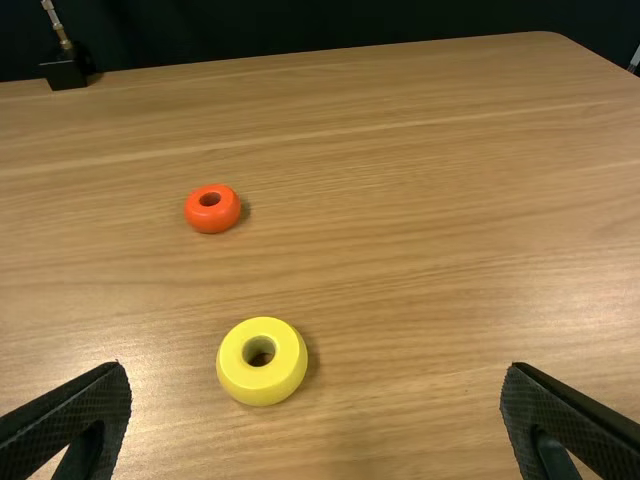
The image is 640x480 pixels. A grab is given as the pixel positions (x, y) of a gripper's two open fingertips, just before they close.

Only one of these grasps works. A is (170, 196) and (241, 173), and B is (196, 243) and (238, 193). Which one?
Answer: B

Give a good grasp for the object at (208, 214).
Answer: [[173, 225], [253, 204]]

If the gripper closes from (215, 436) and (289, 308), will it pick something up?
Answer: Yes

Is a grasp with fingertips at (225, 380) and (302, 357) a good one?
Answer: No

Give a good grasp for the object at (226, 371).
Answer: [[201, 389], [324, 349]]

